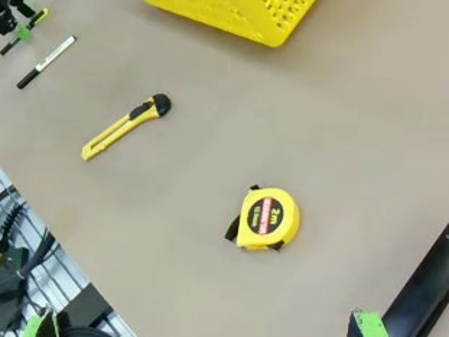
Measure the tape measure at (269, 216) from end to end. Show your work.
Real size ~ 6.4 cm
Edges: (252, 249), (283, 190)
Size in pixels = sqrt((283 - 252)**2 + (249 - 190)**2) = 67 px
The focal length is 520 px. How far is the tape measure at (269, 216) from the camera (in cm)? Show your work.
Distance = focal length * real size / size in pixels = 520 * 6.4 / 67 = 49.7 cm
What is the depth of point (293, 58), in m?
0.602
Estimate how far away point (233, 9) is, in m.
0.556
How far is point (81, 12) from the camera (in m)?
0.904
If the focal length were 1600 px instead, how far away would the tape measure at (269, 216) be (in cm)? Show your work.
Distance = focal length * real size / size in pixels = 1600 * 6.4 / 67 = 152.8 cm
